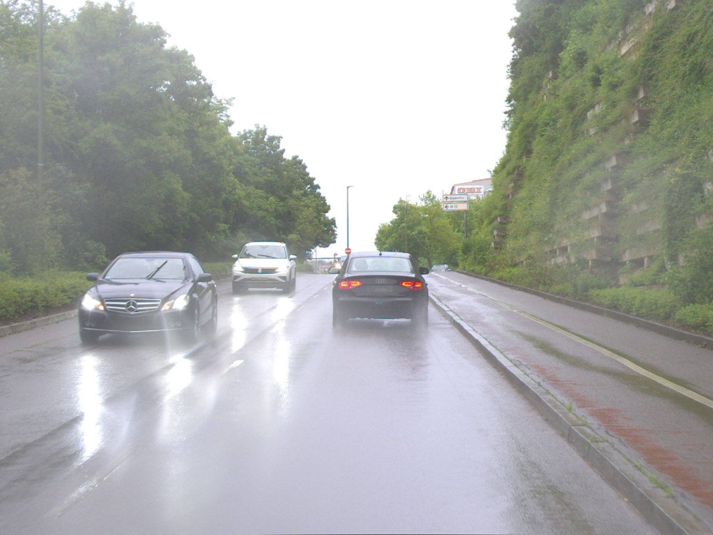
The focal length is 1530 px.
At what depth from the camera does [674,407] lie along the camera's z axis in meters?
13.0

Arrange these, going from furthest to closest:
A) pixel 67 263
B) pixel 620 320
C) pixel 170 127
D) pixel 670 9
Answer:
pixel 170 127 → pixel 670 9 → pixel 67 263 → pixel 620 320

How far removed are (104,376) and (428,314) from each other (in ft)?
34.7

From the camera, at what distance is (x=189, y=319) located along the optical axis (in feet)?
78.1

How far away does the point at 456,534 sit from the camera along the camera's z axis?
8036 mm

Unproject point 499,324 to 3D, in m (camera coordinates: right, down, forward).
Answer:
(2.42, 0.95, 25.70)

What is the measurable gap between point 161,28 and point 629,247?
1539cm

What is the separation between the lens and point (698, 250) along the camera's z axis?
88.7ft

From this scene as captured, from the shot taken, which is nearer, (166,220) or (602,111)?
(602,111)

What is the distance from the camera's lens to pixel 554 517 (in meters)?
8.47

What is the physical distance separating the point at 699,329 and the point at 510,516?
13316mm

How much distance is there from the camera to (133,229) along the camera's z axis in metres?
47.6

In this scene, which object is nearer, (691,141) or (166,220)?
(691,141)

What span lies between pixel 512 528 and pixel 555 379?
7.76m

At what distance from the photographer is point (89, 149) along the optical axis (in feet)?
135

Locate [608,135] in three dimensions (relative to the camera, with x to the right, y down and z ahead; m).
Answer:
(7.43, -3.85, 44.86)

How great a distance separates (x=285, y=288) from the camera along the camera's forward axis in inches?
1921

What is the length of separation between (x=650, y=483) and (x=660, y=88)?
30.7 m

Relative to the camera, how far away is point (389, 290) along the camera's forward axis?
88.3ft

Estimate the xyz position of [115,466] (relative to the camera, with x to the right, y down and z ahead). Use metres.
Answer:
(-1.61, 1.32, 10.26)

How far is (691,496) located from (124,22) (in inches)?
1497

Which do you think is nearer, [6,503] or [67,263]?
[6,503]

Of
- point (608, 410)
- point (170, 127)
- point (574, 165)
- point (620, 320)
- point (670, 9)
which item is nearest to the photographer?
point (608, 410)
